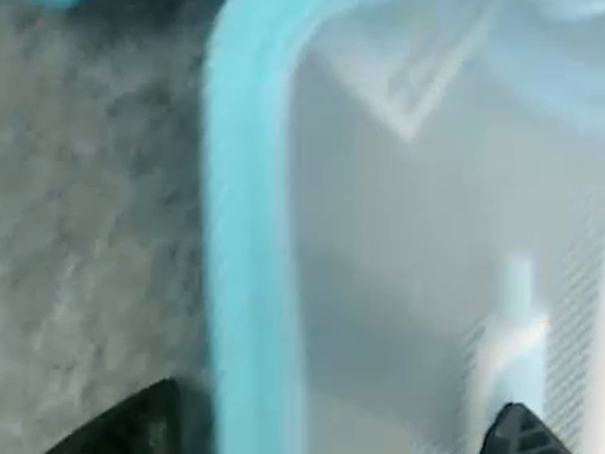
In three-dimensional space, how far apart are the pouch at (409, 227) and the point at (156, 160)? ~5 centimetres.
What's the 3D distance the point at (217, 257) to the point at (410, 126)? ~4 centimetres.
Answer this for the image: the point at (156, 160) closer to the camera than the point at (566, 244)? Yep.
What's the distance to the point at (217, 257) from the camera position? ~12 centimetres.
